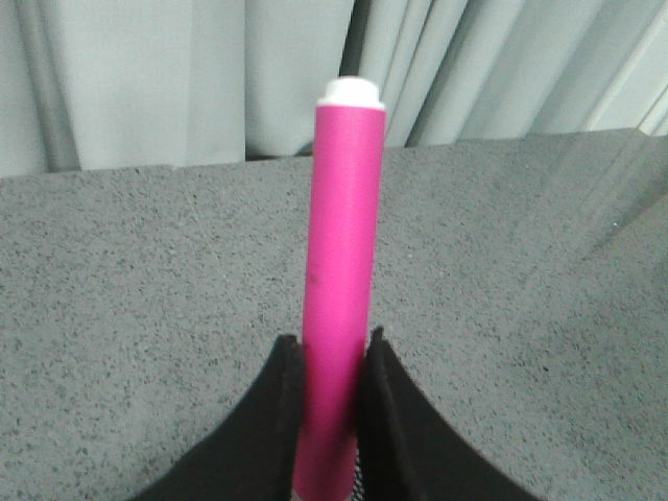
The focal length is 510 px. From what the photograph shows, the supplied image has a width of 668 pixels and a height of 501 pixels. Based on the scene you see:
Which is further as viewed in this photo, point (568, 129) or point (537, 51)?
point (568, 129)

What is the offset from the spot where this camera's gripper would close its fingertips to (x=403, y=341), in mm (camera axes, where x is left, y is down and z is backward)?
(-44, 39, -213)

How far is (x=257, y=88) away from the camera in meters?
0.429

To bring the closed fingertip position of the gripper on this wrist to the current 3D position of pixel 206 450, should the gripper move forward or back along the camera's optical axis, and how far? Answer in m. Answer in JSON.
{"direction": "back", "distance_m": 0.047}

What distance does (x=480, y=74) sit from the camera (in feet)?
1.694

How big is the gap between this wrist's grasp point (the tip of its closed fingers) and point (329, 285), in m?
0.029

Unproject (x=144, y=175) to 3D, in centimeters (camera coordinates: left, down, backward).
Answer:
(13.7, -3.9, -37.2)

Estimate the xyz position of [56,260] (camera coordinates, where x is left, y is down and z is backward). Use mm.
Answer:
(160, 18, -300)

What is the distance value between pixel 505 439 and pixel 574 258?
0.216 meters

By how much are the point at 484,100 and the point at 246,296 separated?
37.9cm

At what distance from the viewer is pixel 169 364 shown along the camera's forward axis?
0.892 ft

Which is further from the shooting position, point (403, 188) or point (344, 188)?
point (403, 188)

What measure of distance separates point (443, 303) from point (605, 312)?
144 millimetres

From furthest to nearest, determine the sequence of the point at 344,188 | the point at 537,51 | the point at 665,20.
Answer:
1. the point at 665,20
2. the point at 537,51
3. the point at 344,188

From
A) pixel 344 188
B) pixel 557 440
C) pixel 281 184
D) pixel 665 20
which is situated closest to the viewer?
pixel 344 188

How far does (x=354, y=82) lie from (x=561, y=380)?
12.31 inches

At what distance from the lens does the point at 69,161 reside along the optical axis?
369mm

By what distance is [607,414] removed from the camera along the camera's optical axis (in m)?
0.331

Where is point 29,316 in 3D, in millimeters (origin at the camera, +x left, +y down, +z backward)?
(158, 45, -270)

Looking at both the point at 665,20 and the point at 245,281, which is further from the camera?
the point at 665,20

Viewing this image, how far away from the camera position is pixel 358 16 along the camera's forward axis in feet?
1.429

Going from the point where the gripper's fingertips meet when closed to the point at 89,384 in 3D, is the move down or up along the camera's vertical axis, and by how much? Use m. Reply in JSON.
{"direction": "down", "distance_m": 0.042}

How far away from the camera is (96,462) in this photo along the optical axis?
0.228 metres

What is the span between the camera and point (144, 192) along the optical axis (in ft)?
1.182

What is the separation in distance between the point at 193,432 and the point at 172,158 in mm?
210

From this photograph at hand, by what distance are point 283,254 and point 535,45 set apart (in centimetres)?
36.6

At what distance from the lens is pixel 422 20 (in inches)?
17.35
